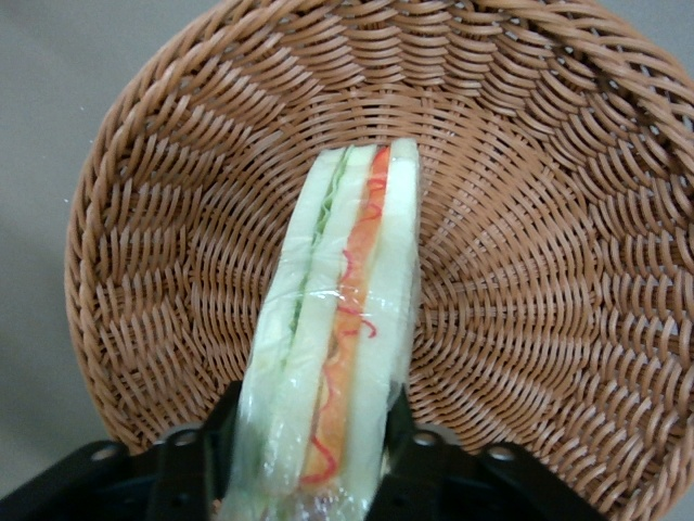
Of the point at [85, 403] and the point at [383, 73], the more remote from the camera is the point at [85, 403].
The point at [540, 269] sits 20.5 centimeters from the camera.
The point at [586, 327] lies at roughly 21.5 centimeters from the camera.
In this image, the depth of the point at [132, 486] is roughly 10.3 centimeters.
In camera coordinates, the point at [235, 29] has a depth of 15.7 centimeters.
